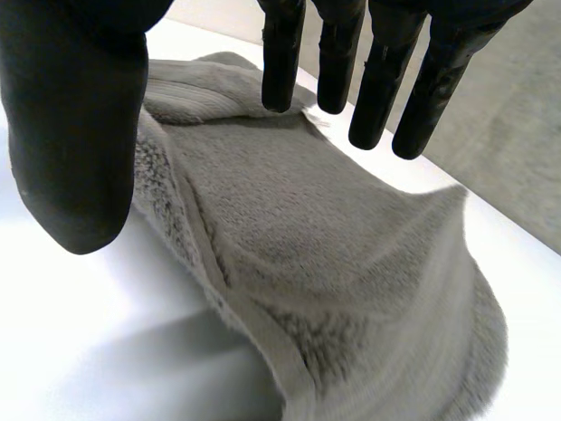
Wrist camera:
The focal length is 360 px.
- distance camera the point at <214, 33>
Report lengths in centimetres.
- It's about 80.3 cm away.
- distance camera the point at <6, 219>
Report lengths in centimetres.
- Close to 20.8 cm.
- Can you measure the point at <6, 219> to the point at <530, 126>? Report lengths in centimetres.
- Best guess: 67.9 cm.
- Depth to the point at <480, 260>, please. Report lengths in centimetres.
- Somewhere near 42.1 cm.
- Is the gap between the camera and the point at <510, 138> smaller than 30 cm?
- no
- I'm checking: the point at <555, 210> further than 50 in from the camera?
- no
